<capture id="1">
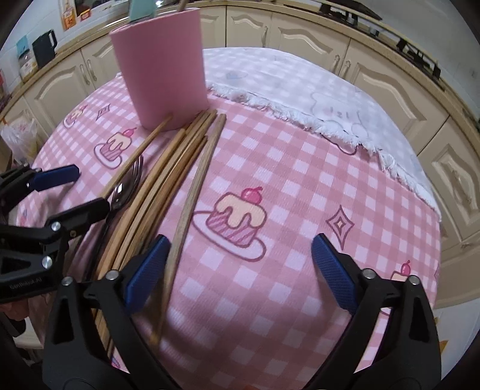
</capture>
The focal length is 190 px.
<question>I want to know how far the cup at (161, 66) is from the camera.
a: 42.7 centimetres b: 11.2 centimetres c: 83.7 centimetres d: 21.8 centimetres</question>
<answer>b</answer>
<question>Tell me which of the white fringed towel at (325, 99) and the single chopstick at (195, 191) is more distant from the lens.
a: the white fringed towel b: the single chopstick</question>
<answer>a</answer>
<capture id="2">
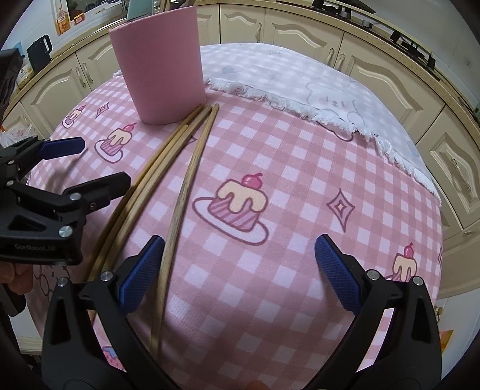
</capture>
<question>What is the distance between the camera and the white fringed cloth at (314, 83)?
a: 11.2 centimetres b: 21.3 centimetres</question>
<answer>b</answer>
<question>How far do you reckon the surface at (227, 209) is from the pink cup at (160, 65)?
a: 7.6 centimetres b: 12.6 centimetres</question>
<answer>b</answer>
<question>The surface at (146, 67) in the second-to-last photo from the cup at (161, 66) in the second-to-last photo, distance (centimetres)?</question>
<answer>1.2 centimetres.</answer>
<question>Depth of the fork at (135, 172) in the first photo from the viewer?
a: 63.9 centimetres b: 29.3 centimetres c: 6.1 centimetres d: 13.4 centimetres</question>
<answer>d</answer>
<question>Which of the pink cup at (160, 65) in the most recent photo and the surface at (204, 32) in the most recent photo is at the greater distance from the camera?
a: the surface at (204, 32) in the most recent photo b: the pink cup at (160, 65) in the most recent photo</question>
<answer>a</answer>
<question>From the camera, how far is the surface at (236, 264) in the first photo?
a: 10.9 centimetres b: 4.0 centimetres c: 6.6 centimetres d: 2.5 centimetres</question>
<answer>a</answer>
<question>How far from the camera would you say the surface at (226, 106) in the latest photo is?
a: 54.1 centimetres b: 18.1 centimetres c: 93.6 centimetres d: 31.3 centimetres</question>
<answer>b</answer>
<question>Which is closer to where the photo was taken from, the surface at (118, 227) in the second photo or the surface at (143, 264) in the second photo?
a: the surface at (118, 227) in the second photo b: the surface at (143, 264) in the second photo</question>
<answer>b</answer>
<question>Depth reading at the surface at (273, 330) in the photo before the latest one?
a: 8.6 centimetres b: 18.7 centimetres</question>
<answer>a</answer>
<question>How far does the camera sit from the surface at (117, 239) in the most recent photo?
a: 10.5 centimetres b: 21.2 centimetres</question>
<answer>a</answer>
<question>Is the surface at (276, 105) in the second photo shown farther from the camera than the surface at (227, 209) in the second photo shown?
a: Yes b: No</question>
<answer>a</answer>
